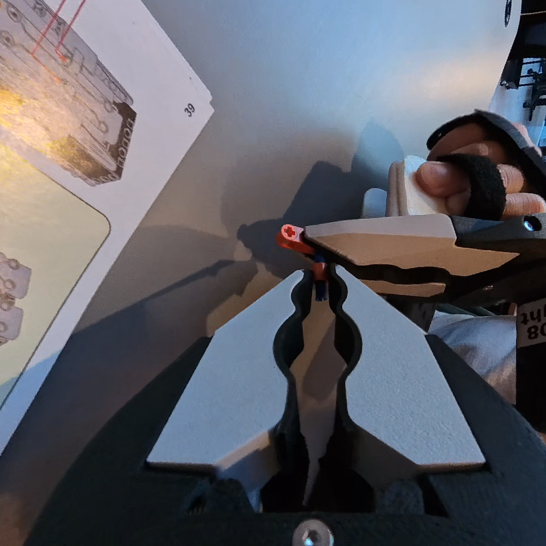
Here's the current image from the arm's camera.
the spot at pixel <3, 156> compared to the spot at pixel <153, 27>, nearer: the spot at pixel <3, 156>
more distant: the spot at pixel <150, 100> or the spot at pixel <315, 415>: the spot at pixel <315, 415>
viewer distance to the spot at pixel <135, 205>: 12 cm
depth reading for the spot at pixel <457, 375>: 7 cm
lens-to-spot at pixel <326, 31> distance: 18 cm
